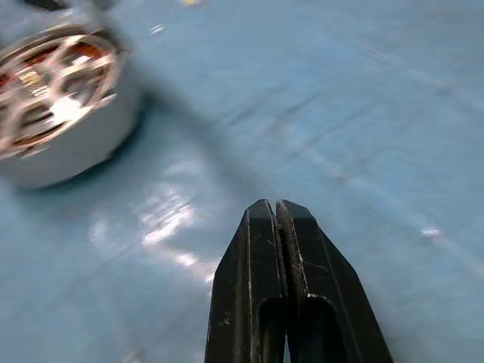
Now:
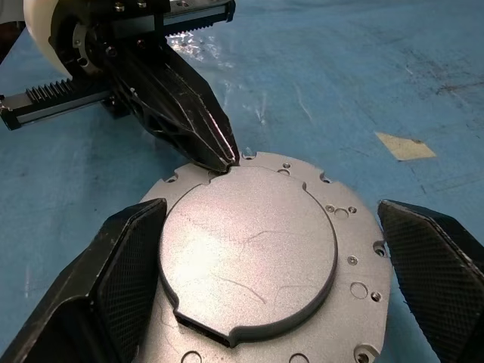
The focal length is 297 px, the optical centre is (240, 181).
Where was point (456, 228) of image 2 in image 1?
on the gripper
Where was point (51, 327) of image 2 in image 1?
on the gripper
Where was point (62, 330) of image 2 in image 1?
on the gripper
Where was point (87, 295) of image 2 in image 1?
on the gripper
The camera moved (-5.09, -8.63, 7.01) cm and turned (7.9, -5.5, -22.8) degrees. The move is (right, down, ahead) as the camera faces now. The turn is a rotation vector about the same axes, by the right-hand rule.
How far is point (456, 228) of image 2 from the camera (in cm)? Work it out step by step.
In image 1: it moves with the camera, so can't triangulate
Depth by eye ≈ 7.2 cm
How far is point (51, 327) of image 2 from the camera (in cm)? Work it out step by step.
In image 1: it moves with the camera, so can't triangulate
Depth by eye ≈ 5.3 cm
